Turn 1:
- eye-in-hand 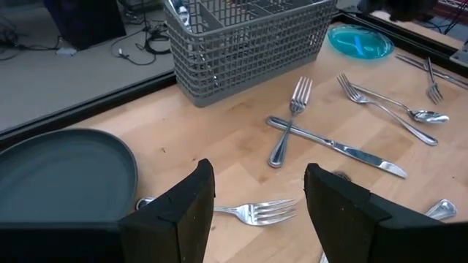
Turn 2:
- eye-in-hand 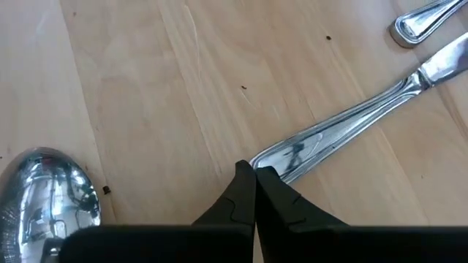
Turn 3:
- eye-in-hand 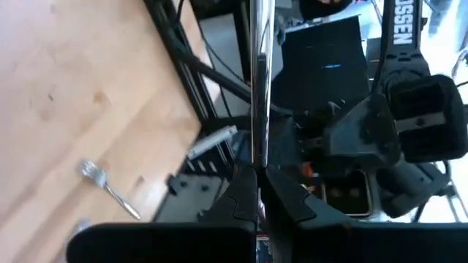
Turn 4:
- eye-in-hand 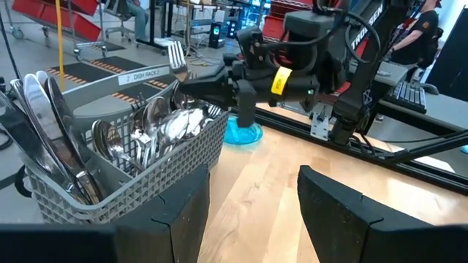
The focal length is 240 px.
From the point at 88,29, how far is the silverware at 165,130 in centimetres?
Somewhere around 363.8 centimetres.

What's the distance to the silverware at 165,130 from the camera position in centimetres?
I'd say 33.6 centimetres.

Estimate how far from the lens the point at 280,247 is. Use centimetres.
Depth: 36.8 centimetres.

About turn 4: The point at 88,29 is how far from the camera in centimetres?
About 313.0 centimetres from the camera.

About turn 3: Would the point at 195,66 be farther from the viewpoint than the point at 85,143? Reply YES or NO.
YES

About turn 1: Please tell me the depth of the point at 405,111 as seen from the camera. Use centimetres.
The point at 405,111 sits about 42.1 centimetres away.

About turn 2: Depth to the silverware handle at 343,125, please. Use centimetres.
Estimated at 11.9 centimetres.

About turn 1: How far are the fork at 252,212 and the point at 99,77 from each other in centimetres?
My estimate is 191.6 centimetres.

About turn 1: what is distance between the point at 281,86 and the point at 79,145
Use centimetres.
About 34.2 centimetres.

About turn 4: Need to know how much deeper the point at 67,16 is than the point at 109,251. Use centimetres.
Around 290.1 centimetres, I think.

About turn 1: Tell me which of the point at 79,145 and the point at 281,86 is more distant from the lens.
The point at 281,86.

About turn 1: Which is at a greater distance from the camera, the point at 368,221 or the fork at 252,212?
Farther: the fork at 252,212

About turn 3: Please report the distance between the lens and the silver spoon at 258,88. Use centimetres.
I'd say 9.1 centimetres.

